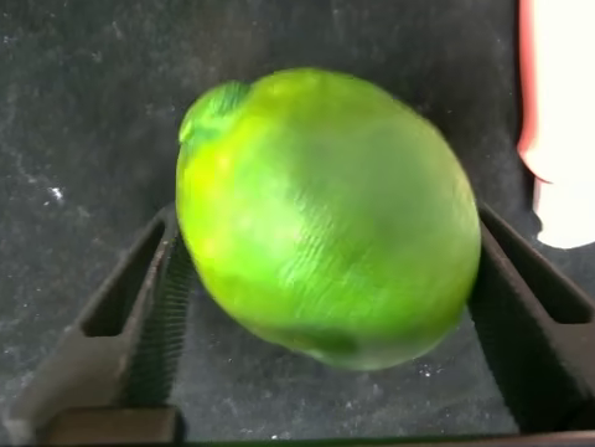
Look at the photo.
**Determine whether the spot at (270, 347) is located at a distance greater than 7.9 cm from the camera. Answer in JSON.**
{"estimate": true}

**Can you tell how far the spot at (222, 55) is from the camera? [centimeters] Roughly is fine. Answer in JSON.**
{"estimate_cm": 11}

**Which has the larger depth value, the green lemon-shaped fruit located at (330, 217) or the spot at (65, 157)? Answer in JSON.**
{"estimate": "spot at (65, 157)"}

**Does the gap between the lens and the spot at (361, 126) exceed 18 cm? Answer in JSON.**
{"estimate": false}

**How far off is the spot at (258, 308) from whoever took this picture? [centimeters] Roughly is fine. Answer in JSON.**
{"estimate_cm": 8}

**Depth reading at the spot at (441, 51)? [centimeters] Roughly is fine. Answer in JSON.**
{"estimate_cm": 12}

**How far is the spot at (355, 147) from where the picture was taken? [centimeters] Roughly is fine. Answer in JSON.**
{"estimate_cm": 7}

**From the spot at (270, 347), how far is the green lemon-shaped fruit located at (330, 217)? [centimeters] Roughly is fine. Answer in JSON.**
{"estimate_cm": 9}

